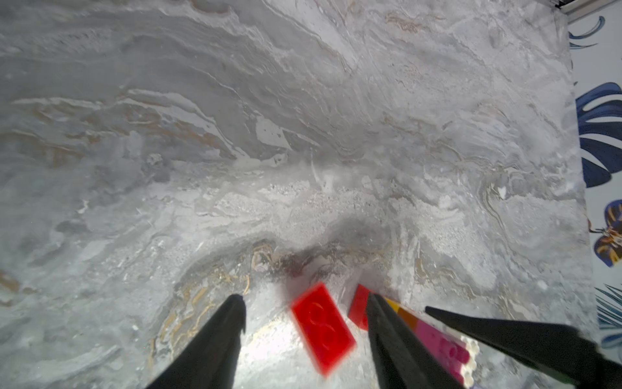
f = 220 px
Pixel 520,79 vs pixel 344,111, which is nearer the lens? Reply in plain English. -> Pixel 344,111, I think.
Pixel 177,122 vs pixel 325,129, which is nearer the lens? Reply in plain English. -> Pixel 177,122, I think.
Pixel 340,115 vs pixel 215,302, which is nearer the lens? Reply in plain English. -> Pixel 215,302, I think.
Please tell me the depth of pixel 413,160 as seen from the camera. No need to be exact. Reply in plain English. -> 25 cm from the camera.
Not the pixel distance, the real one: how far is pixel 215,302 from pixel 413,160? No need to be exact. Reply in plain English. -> roughly 24 cm
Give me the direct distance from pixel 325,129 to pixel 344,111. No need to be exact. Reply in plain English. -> I get 3 cm.
